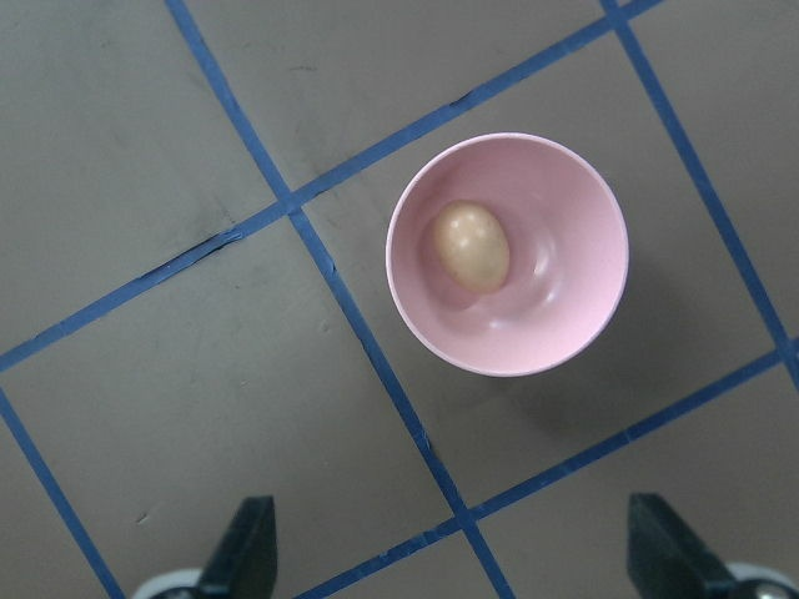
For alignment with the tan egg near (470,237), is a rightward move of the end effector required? yes
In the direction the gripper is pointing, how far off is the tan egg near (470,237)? ~187 mm
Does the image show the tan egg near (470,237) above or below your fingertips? above
